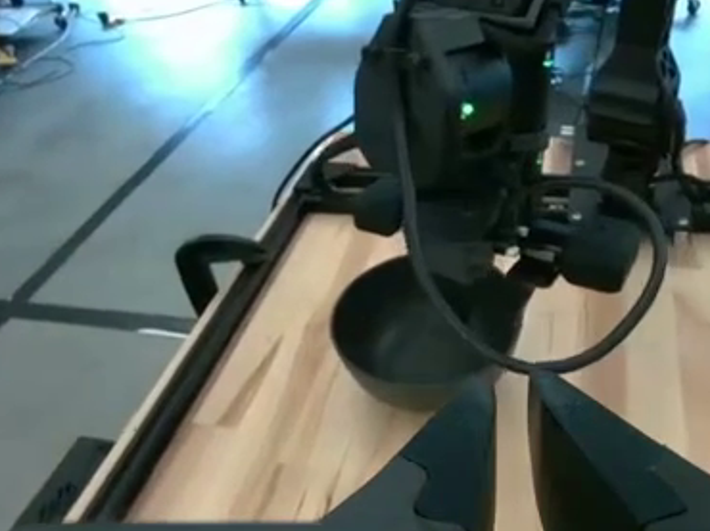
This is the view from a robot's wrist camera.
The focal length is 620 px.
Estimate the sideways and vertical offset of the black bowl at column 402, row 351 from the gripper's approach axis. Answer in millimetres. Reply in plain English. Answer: Shift 52 millimetres left and 172 millimetres down.
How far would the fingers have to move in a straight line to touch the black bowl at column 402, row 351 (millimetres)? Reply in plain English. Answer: 421 millimetres from the fingertips.
